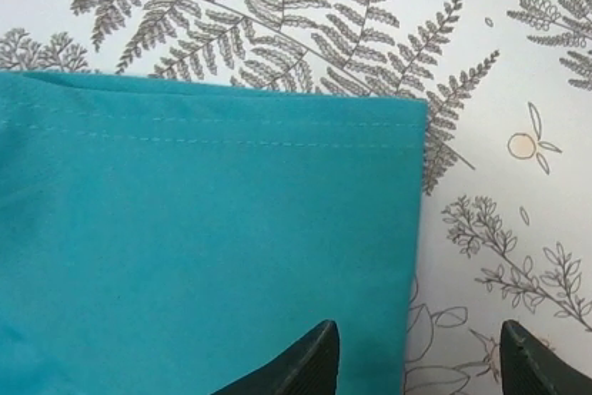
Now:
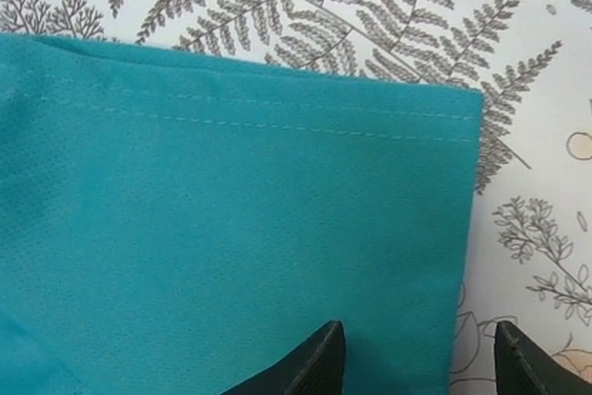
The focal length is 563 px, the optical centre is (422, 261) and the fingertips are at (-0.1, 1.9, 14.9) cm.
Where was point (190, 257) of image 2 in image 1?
[168, 264]
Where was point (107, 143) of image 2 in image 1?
[91, 164]
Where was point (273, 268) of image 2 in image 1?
[242, 272]
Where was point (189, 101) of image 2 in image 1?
[163, 123]
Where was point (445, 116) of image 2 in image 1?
[393, 124]
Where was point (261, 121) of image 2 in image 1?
[228, 138]
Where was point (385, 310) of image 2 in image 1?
[343, 305]
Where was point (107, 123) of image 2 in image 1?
[91, 146]
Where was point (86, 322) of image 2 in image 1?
[75, 327]
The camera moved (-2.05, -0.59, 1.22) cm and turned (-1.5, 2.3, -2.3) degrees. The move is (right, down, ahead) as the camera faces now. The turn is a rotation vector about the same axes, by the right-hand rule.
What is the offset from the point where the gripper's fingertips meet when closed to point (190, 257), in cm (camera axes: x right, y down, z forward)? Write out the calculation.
In image 1: (168, 264)
Lens distortion: small
Without the rotation = (168, 264) rotated by (1.5, -2.3, 2.3) degrees = (141, 238)
Parallax in x = 141 - 190 = -49 px
Pixels from centre = 141 - 422 = -281 px
Depth = (focal length * move right - pixels from centre * move ahead) / parallax = (563 * (-2.05) - (-281) * 1.22) / (-49) = (-1154.15 - (-342.82)) / (-49) = -811.33 / (-49) = 16.6 cm
Right of the camera = (x - centre x) * depth / focal length = (190 - 422) * 16.6 / 563 = -6.8 cm
Down from the camera = (y - centre y) * depth / focal length = (257 - 261) * 16.6 / 563 = -0.1 cm
From the fingertips = (right, down, depth) - fingertips = (-6.8, -0.1, 16.6) - (-0.1, 1.9, 14.9) = (-6.7, -2.0, 1.7) cm
Between the fingers? no
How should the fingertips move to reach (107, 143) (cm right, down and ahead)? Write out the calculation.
In image 1: (91, 164)
Lens distortion: small
Without the rotation = (91, 164) rotated by (1.5, -2.3, 2.3) degrees = (63, 132)
Parallax in x = 63 - 107 = -44 px
Pixels from centre = 63 - 422 = -359 px
Depth = (focal length * move right - pixels from centre * move ahead) / parallax = (563 * (-2.05) - (-359) * 1.22) / (-44) = (-1154.15 - (-437.98)) / (-44) = -716.17 / (-44) = 16.3 cm
Right of the camera = (x - centre x) * depth / focal length = (107 - 422) * 16.3 / 563 = -9.1 cm
Down from the camera = (y - centre y) * depth / focal length = (143 - 261) * 16.3 / 563 = -3.4 cm
From the fingertips = (right, down, depth) - fingertips = (-9.1, -3.4, 16.3) - (-0.1, 1.9, 14.9) = (-9.0, -5.3, 1.4) cm
Between the fingers? no
